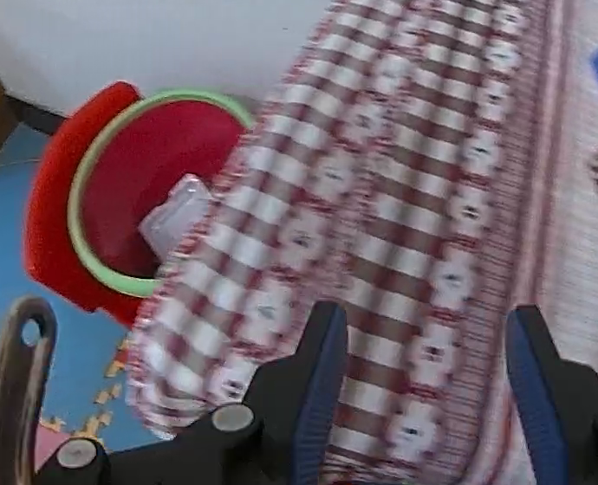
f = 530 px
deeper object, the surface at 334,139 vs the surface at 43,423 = surface at 43,423
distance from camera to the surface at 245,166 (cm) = 28.0
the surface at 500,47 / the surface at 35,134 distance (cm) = 115.1
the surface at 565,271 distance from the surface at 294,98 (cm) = 17.6
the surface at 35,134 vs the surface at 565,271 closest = surface at 565,271
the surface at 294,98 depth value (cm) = 29.2
